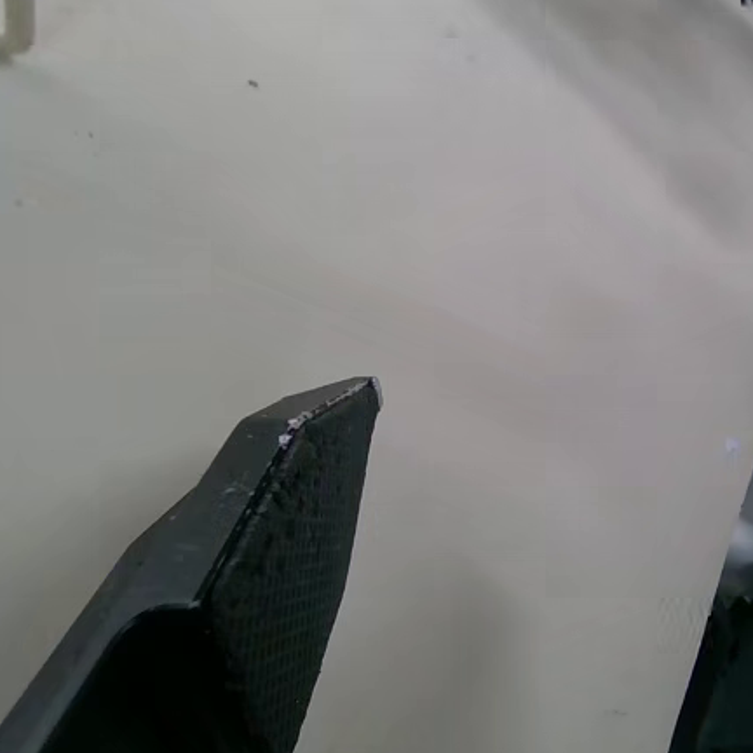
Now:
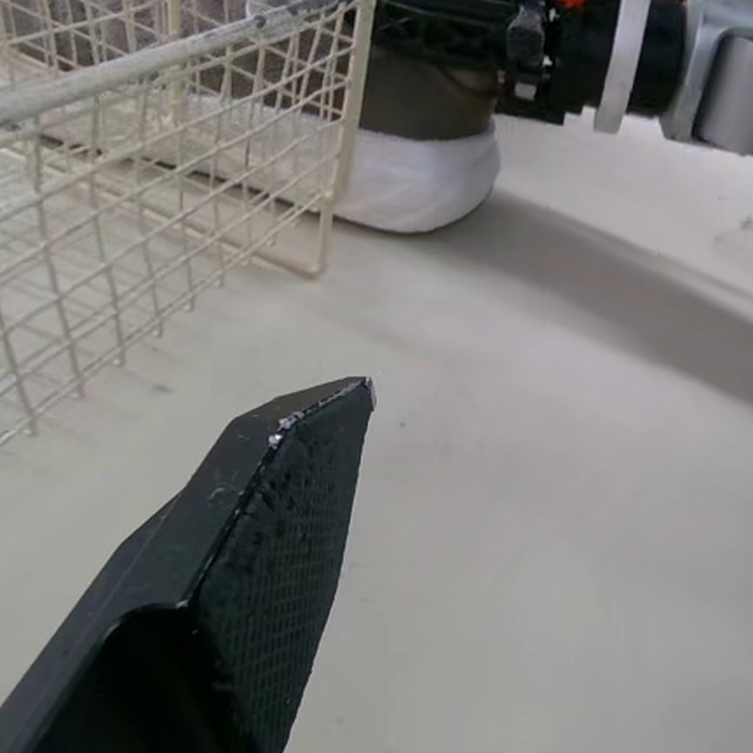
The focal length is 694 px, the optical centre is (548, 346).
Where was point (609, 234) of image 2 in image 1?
out of view
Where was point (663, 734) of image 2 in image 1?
[685, 265]
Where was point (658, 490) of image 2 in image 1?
[712, 138]
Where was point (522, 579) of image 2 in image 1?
[594, 125]
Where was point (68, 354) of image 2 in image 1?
out of view
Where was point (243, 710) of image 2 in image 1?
on the gripper
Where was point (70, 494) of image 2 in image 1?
out of view
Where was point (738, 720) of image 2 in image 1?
[743, 291]
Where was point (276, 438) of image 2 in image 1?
on the gripper
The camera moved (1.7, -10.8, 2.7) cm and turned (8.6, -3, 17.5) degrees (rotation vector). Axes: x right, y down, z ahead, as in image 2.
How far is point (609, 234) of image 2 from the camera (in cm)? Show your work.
Same point in image 1: out of view, so can't triangulate
Estimated depth ≈ 36.8 cm
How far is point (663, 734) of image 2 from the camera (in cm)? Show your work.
Same point in image 1: (685, 265)
Lens distortion: small
Without the rotation = (685, 265) rotated by (-8.6, 3, -17.5) degrees = (706, 325)
Parallax in y = 325 − 734 = -409 px
Pixels from centre = 325 − 346 = -21 px
Depth = (focal length × move down − pixels from centre × move ahead) / parallax = (694 × (-10.8) − (-21) × 2.7) / (-409) = (-7495.2 − (-56.7)) / (-409) = -7438.5 / (-409) = 18.2 cm
